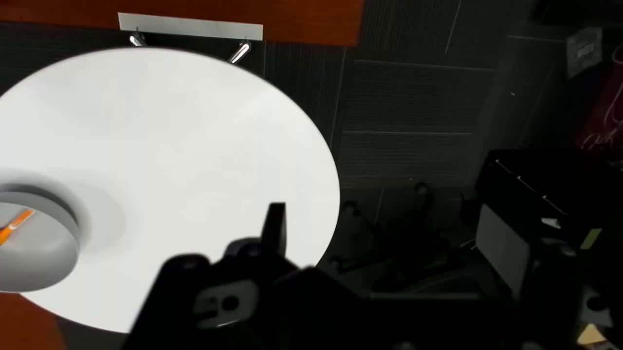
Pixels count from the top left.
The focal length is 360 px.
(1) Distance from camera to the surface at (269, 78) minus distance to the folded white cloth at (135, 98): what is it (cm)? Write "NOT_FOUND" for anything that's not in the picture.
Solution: NOT_FOUND
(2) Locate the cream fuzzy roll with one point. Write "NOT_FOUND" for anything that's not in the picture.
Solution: NOT_FOUND
